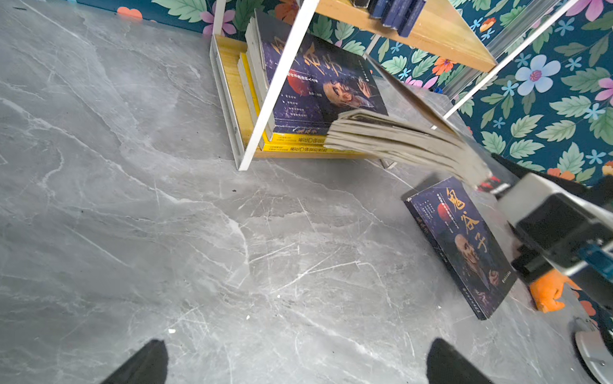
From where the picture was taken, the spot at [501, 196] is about 18.4 cm away.
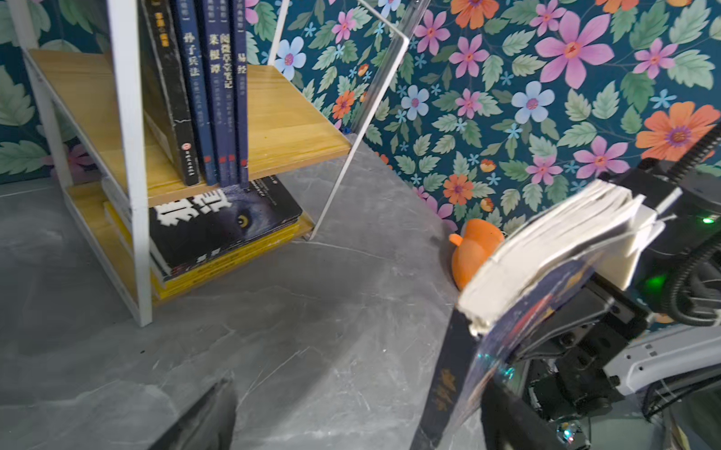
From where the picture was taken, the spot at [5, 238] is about 36.1 cm away.
